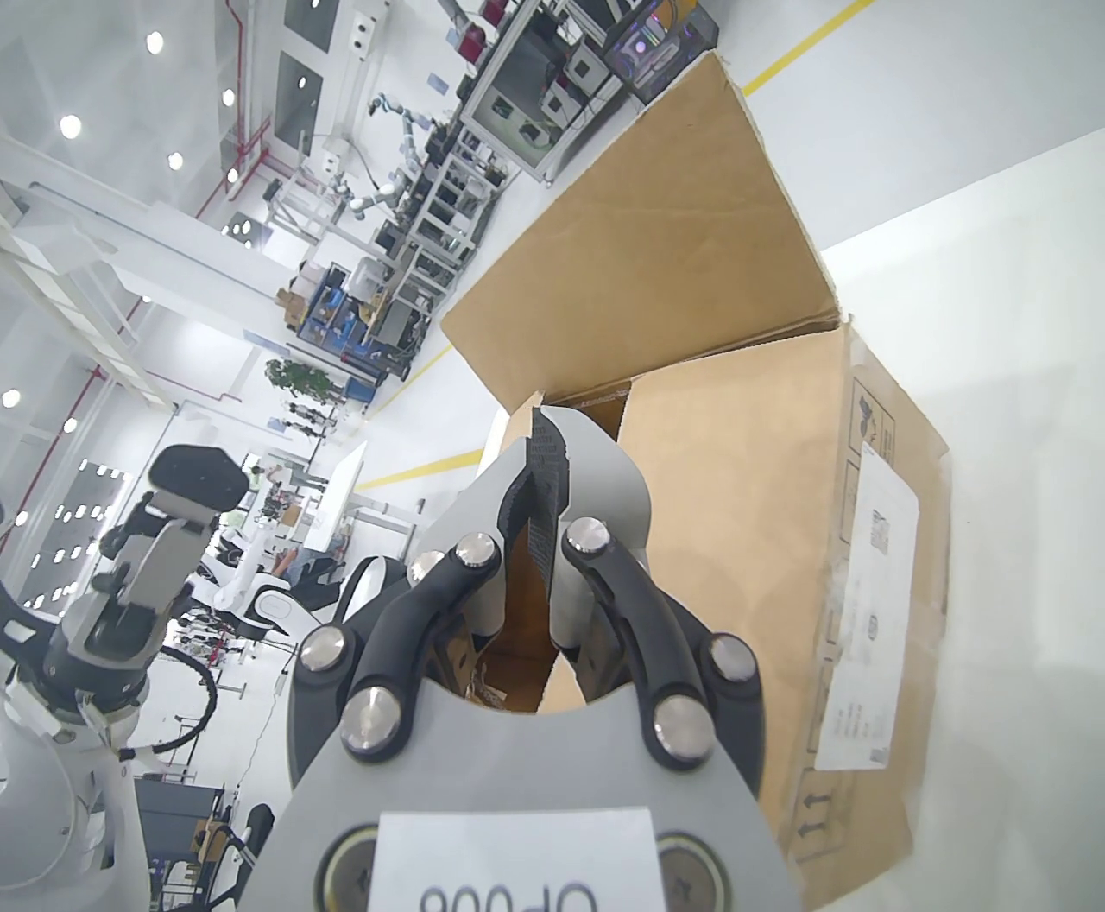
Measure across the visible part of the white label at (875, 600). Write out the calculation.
Actual span ≈ 12.5 cm
Endpoints: (850, 769), (895, 473)
Span in pixels = √((895 - 850)² + (769 - 473)²) = 299 px
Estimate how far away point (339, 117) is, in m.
5.237
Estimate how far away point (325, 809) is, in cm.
5.0
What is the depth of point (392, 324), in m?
5.272
